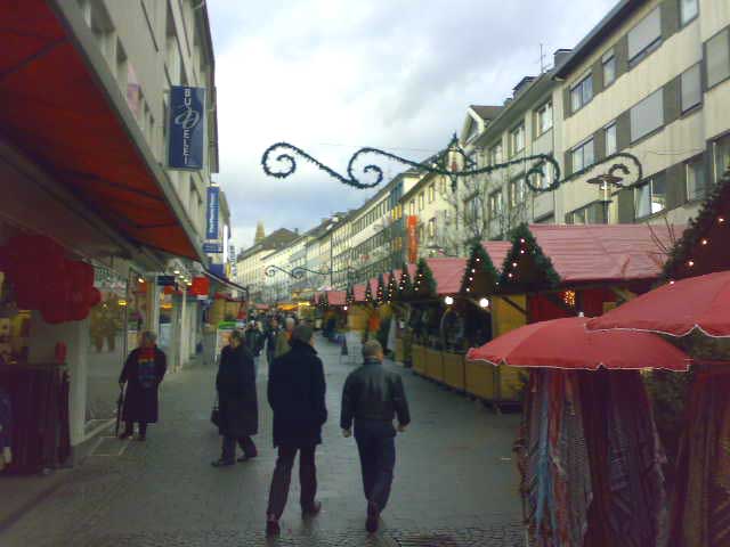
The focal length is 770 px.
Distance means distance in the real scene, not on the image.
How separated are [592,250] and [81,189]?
860 centimetres

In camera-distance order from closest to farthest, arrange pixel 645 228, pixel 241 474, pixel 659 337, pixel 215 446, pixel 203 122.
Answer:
pixel 659 337, pixel 241 474, pixel 215 446, pixel 645 228, pixel 203 122

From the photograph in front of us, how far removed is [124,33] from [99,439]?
7.25m

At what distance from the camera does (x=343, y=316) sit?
5225cm

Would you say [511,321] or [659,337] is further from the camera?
[511,321]

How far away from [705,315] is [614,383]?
5.55ft

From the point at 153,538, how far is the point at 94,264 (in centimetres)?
584

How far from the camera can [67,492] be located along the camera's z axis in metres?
8.30

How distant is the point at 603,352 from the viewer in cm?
506

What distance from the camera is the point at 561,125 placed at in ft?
108

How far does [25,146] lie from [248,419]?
4.44 meters

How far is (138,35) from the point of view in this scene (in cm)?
1548

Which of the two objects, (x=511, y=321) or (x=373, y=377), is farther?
(x=511, y=321)

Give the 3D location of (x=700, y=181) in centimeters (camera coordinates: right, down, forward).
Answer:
(991, -271, 2280)

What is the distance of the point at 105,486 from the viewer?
8.67 m

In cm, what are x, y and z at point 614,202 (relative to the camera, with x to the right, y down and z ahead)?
(922, -264, 2859)

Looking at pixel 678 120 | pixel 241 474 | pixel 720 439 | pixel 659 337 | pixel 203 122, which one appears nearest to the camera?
pixel 720 439

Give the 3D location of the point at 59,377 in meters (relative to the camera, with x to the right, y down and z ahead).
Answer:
(-3.72, 1.27, 9.41)

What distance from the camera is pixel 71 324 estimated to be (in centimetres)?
1023

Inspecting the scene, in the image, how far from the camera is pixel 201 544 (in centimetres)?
636

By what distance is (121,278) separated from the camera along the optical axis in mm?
14000

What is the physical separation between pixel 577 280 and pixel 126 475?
757cm

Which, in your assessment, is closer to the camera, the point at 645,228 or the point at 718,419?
the point at 718,419
